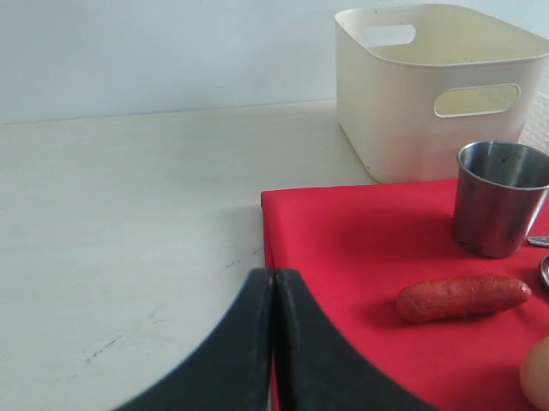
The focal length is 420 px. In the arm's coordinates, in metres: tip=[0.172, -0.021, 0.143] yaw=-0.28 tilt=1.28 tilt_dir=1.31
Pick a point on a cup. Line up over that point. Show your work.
Cup: pixel (499, 197)
Where the gripper would land: below the picture
Gap right in the picture ≈ 0.173 m
Gap up in the picture ≈ 0.191 m
Picture right, in the arm's axes = (cos(yaw), sin(yaw)) = (cos(-0.28), sin(-0.28)) = (0.961, -0.276)
Picture up, in the arm's axes = (-sin(yaw), cos(yaw)) = (0.276, 0.961)
Move = gap right × picture right + gap up × picture up = 0.173 × (0.961, -0.276) + 0.191 × (0.276, 0.961) = (0.219, 0.136) m
Target = tip + move = (0.172, -0.021) + (0.219, 0.136) = (0.391, 0.115) m
Distance to move = √(0.219² + 0.136²) = 0.258 m
Already lined up (within 0.02 m)? 0.258 ≥ 0.02, so no
